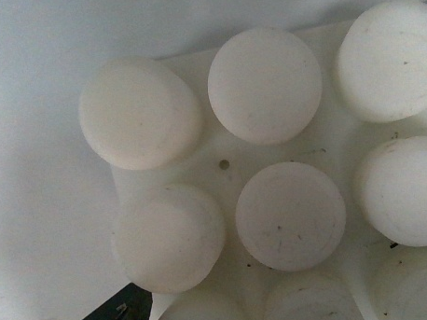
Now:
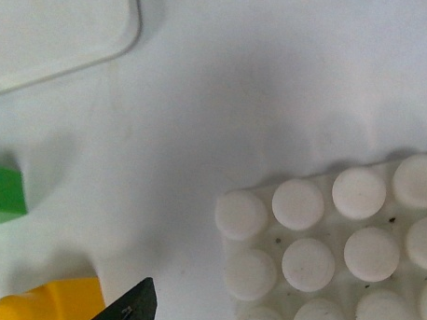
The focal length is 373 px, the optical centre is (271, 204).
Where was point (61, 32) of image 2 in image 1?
out of view
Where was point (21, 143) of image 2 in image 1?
out of view
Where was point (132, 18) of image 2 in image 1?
out of view
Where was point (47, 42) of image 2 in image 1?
out of view
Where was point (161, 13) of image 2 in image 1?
out of view
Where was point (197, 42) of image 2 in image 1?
out of view
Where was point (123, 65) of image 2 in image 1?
out of view
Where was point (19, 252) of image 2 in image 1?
out of view
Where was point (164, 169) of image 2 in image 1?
out of view
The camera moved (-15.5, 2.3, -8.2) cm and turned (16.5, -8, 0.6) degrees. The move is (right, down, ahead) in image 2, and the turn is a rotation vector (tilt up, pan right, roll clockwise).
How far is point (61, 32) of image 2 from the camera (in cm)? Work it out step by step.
Same point in image 1: out of view, so can't triangulate
Depth by eye ~ 23.6 cm
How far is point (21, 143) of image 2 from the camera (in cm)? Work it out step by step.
Same point in image 1: out of view, so can't triangulate
Depth by eye ~ 24.8 cm
